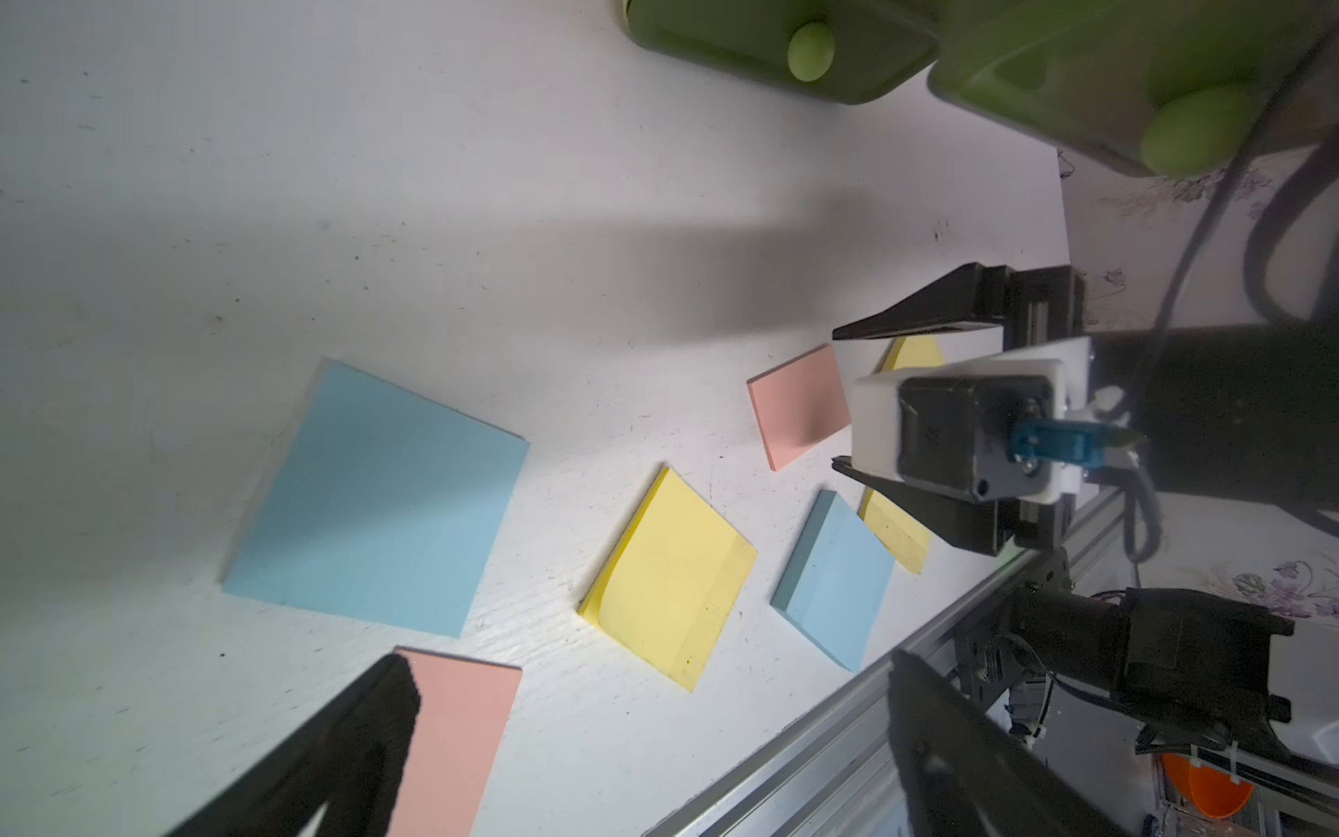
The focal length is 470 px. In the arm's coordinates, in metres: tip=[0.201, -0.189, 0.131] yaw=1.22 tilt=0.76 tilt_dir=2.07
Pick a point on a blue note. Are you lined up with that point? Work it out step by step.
Blue note: pixel (379, 518)
Going straight down, the gripper lands at: (510, 560)
Error right in the image ≈ -0.048 m
Error up in the image ≈ 0.020 m
Image right, in the arm's axes = (cos(yaw), sin(yaw)) = (cos(1.22), sin(1.22)) = (0.344, 0.939)
Image up, in the arm's axes = (-sin(yaw), cos(yaw)) = (-0.939, 0.344)
Move = error right × image right + error up × image up = -0.048 × (0.344, 0.939) + 0.020 × (-0.939, 0.344) = (-0.035, -0.038) m
Goal = tip + move = (0.201, -0.189) + (-0.035, -0.038) = (0.166, -0.227) m
Distance to move = √((-0.035)² + (-0.038)²) = 0.052 m
Lined up (within 0.02 m)? 0.052 ≥ 0.02, so no
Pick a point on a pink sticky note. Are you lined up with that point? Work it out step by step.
Pink sticky note: pixel (797, 393)
Going straight down, the gripper lands at: (510, 560)
Error right in the image ≈ 0.171 m
Error up in the image ≈ 0.076 m
Image right, in the arm's axes = (cos(yaw), sin(yaw)) = (cos(1.22), sin(1.22)) = (0.344, 0.939)
Image up, in the arm's axes = (-sin(yaw), cos(yaw)) = (-0.939, 0.344)
Move = error right × image right + error up × image up = 0.171 × (0.344, 0.939) + 0.076 × (-0.939, 0.344) = (-0.013, 0.187) m
Goal = tip + move = (0.201, -0.189) + (-0.013, 0.187) = (0.188, -0.002) m
Distance to move = √((-0.013)² + 0.187²) = 0.187 m
Lined up (within 0.02 m)? 0.187 ≥ 0.02, so no
